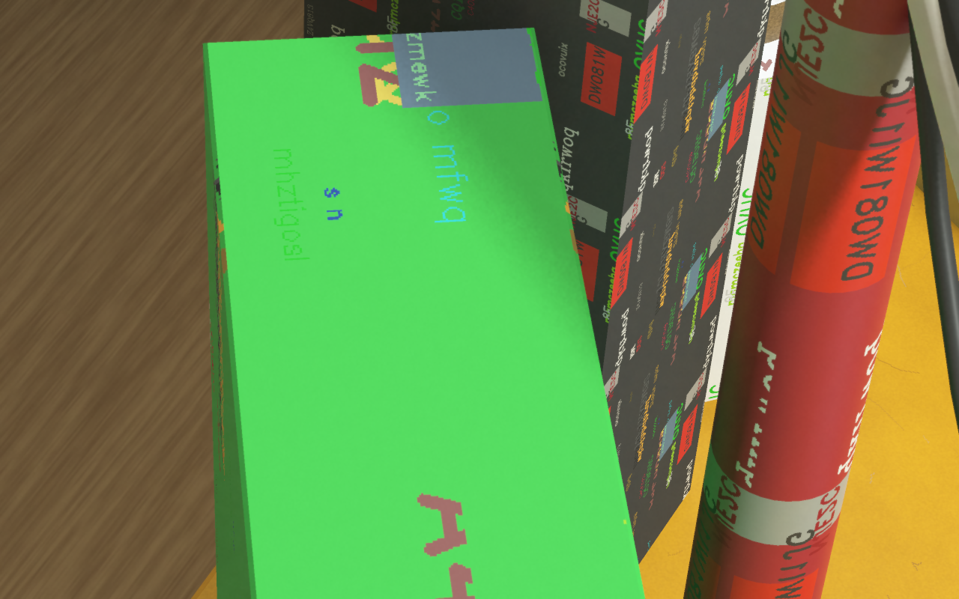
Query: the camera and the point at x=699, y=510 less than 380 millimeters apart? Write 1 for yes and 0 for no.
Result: 0
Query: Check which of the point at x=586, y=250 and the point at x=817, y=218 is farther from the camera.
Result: point at x=586, y=250
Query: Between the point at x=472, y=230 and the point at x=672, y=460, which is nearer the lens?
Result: point at x=472, y=230
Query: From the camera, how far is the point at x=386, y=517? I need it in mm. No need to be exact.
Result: 452
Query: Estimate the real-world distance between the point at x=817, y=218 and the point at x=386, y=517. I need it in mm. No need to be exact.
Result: 80
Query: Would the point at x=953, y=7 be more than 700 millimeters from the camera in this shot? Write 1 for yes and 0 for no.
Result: 0
